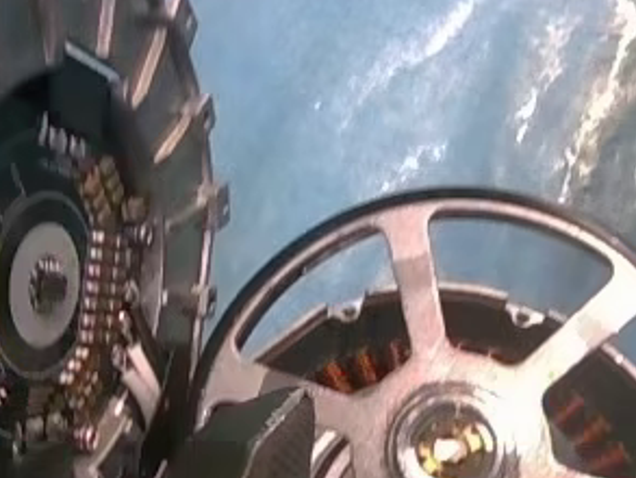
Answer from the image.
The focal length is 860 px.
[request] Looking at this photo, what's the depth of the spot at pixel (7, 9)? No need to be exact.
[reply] 10 centimetres
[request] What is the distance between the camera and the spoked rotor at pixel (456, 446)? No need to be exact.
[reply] 13 centimetres
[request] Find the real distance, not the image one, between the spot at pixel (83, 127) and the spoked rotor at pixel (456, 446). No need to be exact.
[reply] 7 centimetres
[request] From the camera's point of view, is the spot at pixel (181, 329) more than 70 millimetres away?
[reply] yes
